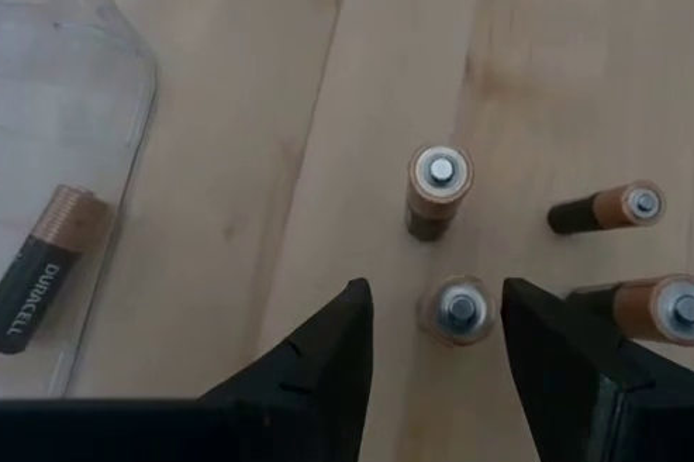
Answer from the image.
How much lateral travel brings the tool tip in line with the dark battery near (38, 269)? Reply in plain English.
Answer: The horizontal offset in the image from the tool tip to the dark battery near (38, 269) is 11.0 cm to the left.
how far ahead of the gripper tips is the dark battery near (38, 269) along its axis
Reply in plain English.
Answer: In the gripper's forward direction, the gap from the tips to the dark battery near (38, 269) measures 1.9 cm.
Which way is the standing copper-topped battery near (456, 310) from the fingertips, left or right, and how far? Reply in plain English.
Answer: I need to move sideways to line up with the standing copper-topped battery near (456, 310), and the move is 0.3 cm to the right.
